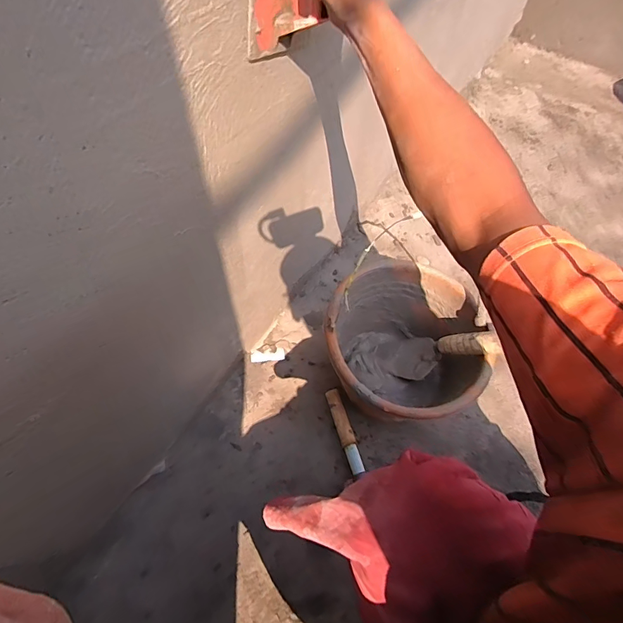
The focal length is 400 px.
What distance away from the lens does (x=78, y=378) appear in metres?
0.435

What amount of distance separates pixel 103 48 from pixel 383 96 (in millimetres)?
222

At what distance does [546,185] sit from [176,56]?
3.534 ft

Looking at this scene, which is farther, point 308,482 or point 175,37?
point 308,482

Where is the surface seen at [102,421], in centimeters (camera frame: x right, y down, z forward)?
(-28.5, 15.1, 54.4)

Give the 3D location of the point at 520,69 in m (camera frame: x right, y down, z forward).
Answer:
(0.735, -0.853, 1.404)

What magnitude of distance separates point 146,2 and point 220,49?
0.092 metres

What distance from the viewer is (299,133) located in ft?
1.900

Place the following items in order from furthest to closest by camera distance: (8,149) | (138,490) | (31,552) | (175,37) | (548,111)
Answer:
(548,111) → (138,490) → (31,552) → (175,37) → (8,149)

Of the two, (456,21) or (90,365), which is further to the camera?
(456,21)

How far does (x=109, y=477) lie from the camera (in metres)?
0.598

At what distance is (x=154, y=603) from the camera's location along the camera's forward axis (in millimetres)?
581

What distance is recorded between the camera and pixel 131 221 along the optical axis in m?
0.383

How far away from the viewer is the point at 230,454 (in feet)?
2.302

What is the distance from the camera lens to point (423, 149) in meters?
0.326

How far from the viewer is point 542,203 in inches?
42.26

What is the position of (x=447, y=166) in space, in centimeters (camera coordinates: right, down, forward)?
(10.8, -11.5, 31.6)

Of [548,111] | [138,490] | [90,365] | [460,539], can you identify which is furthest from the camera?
[548,111]

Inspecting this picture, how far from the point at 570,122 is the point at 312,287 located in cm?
103.1

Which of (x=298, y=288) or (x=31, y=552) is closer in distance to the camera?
(x=31, y=552)

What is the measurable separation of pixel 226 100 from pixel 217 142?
0.042 m

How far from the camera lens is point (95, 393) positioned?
47.9 centimetres

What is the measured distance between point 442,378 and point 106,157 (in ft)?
2.079
